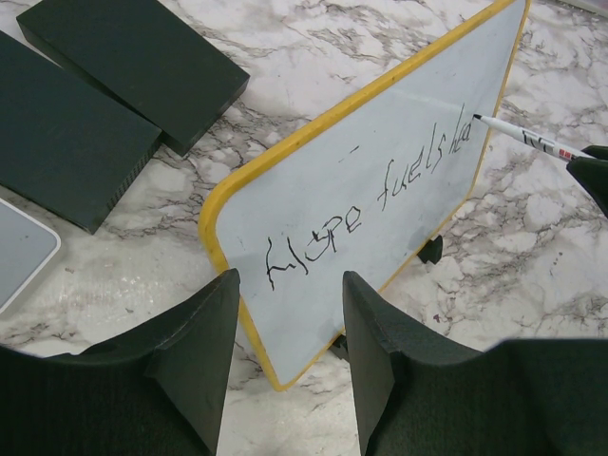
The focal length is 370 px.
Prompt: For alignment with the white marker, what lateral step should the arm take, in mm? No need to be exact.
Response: 176 mm to the right.

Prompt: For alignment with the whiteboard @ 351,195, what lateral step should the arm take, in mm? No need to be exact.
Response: 33 mm to the right.

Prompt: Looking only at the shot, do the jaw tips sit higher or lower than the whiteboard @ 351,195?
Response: Lower.

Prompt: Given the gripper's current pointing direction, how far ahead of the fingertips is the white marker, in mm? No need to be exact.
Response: Around 152 mm.

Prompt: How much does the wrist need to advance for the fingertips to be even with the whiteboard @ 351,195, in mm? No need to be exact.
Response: Around 75 mm.

